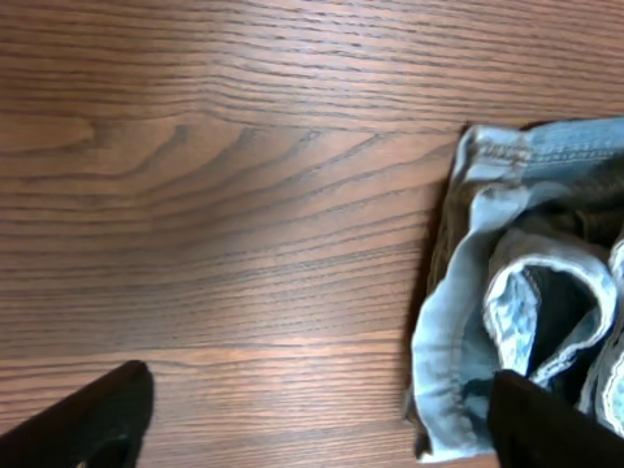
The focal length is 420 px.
### the depth at the shorts @ x=583, y=260?
A) 43.6 centimeters
B) 20.5 centimeters
C) 9.6 centimeters
D) 92.7 centimeters
B) 20.5 centimeters

### Estimate how far from the lens point x=440, y=302 is.
A) 39.1 centimeters
B) 24.6 centimeters
B) 24.6 centimeters

### Guess how far point x=395, y=350 is from the lens.
A) 12.1 centimeters
B) 39.5 centimeters
C) 26.7 centimeters
D) 18.0 centimeters
C) 26.7 centimeters

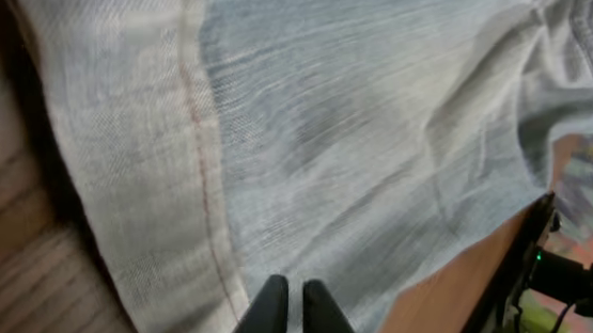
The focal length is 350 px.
### the depth at point x=204, y=105?
A) 22.4 centimeters
B) 10.6 centimeters
B) 10.6 centimeters

### Estimate how far from the lens point x=134, y=225 is.
A) 19.2 centimeters
B) 2.9 centimeters
C) 10.2 centimeters
D) 5.5 centimeters
C) 10.2 centimeters

### Guess how far the leg hem @ x=169, y=190 is from the lens.
A) 10.6 centimeters
B) 7.4 centimeters
A) 10.6 centimeters

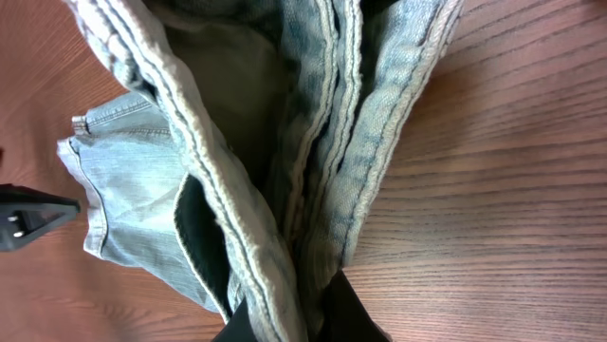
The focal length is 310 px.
### the depth at point x=533, y=111?
A) 18.5 centimeters
B) 13.1 centimeters
A) 18.5 centimeters

### Estimate how far from the lens point x=542, y=275 is.
A) 20.4 centimeters
B) 14.1 centimeters
C) 9.8 centimeters
D) 29.5 centimeters
A) 20.4 centimeters

### Guess how far point x=515, y=227 is from the lens.
A) 20.5 centimeters
B) 37.1 centimeters
A) 20.5 centimeters

